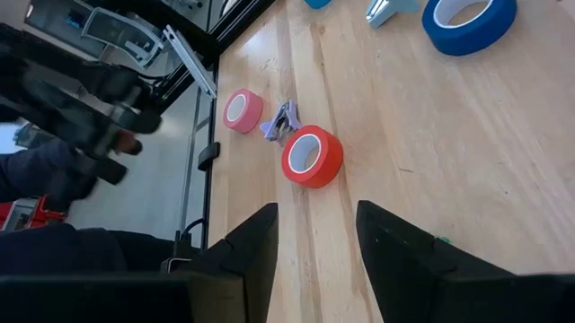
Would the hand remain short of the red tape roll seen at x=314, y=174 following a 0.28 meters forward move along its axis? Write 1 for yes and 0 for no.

0

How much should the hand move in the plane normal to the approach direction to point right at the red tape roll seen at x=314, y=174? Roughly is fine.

0.01 meters to the right, then 0.05 meters down.

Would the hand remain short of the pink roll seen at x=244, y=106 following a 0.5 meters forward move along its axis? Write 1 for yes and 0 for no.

0

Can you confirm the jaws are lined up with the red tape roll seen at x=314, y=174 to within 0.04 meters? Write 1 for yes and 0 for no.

0

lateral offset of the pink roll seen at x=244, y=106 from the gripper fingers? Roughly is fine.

0.07 meters to the left.

